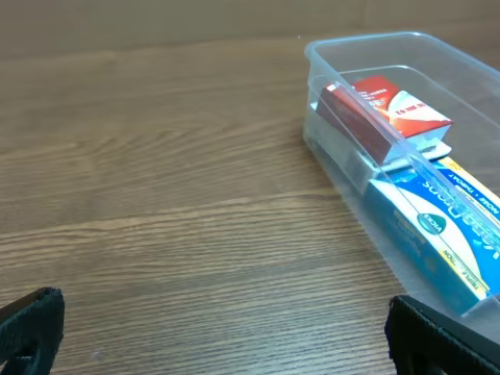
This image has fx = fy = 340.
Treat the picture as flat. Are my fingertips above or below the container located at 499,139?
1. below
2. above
1
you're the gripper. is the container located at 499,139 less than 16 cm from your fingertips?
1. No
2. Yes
1
